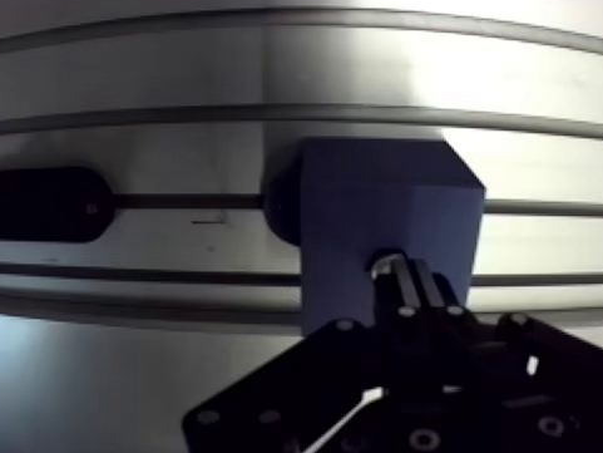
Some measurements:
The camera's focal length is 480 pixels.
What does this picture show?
The picture shows a black gripper positioned at a blue block on a light surface with dark horizontal lines, with a dark rounded object to the left.

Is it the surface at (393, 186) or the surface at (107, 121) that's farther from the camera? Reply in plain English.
The surface at (107, 121), by depth.

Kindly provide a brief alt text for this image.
Robotic gripper at a blue block on a grooved surface

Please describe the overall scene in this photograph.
A dark robotic gripper reaches in from the bottom of the frame towards a blue, box-shaped object. The object rests against a pale, metallic-looking surface crossed by several dark horizontal lines or grooves. A dark, rounded-end object is partly visible at the left edge.

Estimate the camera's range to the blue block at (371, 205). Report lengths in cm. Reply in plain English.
That's 18.7cm.

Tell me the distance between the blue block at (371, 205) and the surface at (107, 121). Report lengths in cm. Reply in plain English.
Around 16.1cm, point to point.

